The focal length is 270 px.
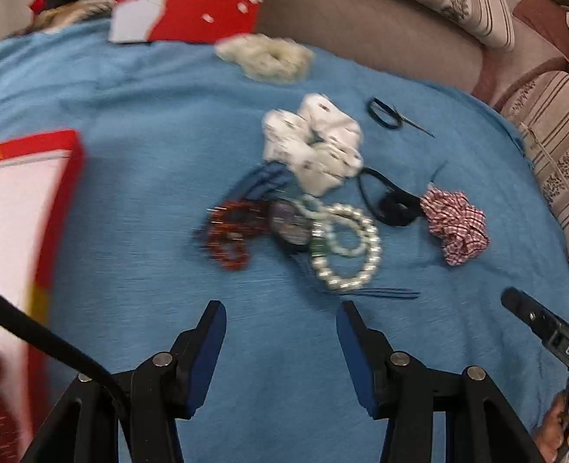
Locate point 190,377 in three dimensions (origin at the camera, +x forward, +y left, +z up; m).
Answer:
(0.068, 0.028, -0.043)

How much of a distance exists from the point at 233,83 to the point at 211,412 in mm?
303

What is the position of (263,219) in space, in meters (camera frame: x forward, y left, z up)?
(0.184, 0.015, 0.008)

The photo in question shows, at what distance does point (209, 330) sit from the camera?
0.092m

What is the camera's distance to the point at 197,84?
0.249 meters

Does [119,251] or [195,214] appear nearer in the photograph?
[119,251]

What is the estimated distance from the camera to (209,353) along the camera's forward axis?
0.283 ft

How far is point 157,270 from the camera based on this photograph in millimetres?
159

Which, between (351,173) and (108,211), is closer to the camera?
(108,211)

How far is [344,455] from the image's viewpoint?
0.406 feet

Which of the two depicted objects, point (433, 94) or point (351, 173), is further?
point (433, 94)

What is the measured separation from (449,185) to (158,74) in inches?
15.06

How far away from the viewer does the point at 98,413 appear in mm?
47

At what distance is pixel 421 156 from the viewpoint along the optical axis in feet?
0.975

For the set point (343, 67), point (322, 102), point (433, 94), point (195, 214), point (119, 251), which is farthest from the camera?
point (433, 94)

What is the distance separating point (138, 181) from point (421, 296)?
9.76 inches

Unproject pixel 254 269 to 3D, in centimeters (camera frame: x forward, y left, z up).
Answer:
(17.7, 2.0, -2.5)

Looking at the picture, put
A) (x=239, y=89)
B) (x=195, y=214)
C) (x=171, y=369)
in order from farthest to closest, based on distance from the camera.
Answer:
(x=239, y=89)
(x=195, y=214)
(x=171, y=369)

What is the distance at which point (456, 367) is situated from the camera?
0.172 metres

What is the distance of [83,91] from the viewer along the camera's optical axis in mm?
212

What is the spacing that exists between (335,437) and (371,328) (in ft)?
0.269

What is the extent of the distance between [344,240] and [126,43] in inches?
17.11

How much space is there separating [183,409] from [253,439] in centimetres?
9.5
